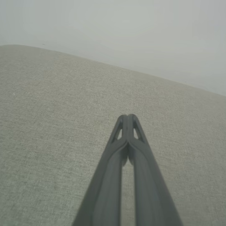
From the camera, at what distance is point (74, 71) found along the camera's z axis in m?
0.39

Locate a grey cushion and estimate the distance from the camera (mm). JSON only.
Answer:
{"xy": [27, 125], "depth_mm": 238}

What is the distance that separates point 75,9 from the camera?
0.59 m

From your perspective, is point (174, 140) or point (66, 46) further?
point (66, 46)

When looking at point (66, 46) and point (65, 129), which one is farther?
point (66, 46)

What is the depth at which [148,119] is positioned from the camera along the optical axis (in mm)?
284

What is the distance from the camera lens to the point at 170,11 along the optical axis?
522 mm

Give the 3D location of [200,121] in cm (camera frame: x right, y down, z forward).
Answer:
(18.7, 1.9, 30.7)

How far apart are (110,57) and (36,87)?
1.451ft

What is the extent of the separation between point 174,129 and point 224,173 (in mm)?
104

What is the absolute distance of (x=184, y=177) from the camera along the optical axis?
0.21 m

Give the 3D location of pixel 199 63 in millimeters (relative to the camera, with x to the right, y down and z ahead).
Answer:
(372, -215, 614)

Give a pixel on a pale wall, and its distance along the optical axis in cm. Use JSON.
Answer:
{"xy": [153, 38], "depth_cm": 59.2}

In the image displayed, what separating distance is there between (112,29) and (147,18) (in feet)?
0.47

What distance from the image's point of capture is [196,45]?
574mm

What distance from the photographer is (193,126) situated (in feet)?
0.95

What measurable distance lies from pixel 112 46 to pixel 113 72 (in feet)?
0.93

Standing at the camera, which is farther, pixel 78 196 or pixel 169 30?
pixel 169 30

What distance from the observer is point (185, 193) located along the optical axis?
19.5 centimetres
